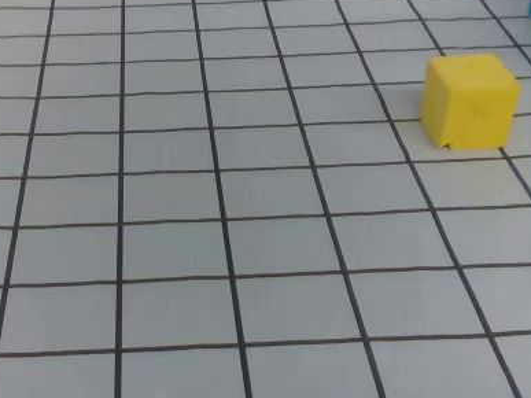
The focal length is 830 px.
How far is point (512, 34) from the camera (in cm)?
57.8
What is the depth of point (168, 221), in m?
0.421
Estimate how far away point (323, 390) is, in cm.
33.2
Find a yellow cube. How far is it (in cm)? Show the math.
Position in the image: (471, 100)
Edge pixels: (420, 102), (516, 102)
Apparent size = 516 - 420 = 96 px
Physical size ≈ 5.2 cm
Distance = focal length * physical size / apparent size = 830 * 5.2 / 96 = 45.0 cm
